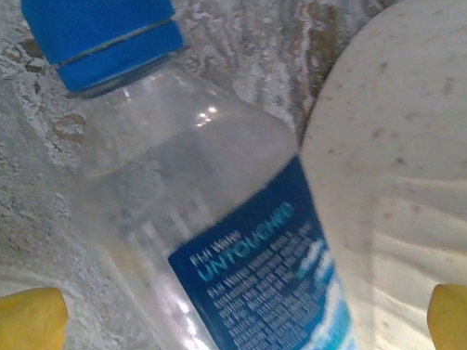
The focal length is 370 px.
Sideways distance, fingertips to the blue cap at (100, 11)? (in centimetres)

2.8cm to the left.

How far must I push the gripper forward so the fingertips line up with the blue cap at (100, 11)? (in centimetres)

0.6cm.

